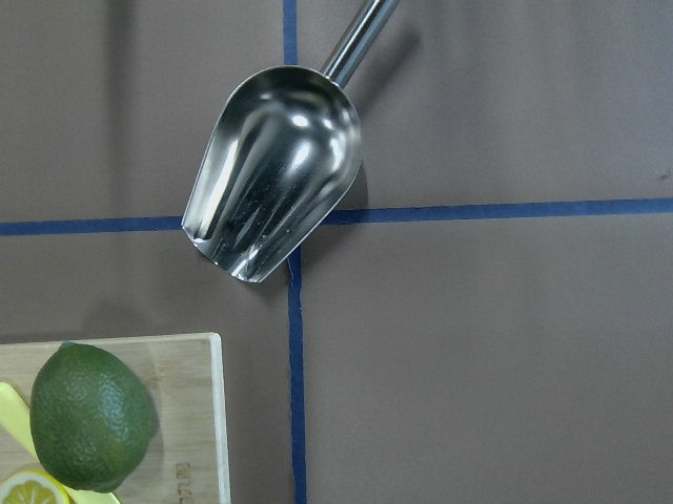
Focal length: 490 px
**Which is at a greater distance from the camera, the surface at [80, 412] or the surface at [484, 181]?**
The surface at [484, 181]

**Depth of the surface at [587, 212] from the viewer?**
0.340 m

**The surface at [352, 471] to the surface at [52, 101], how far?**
0.354 m

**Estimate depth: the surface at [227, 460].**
0.343 m

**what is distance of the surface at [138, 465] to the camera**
0.309 m

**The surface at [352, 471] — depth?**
0.343 m

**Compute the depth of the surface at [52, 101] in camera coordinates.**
0.368 m

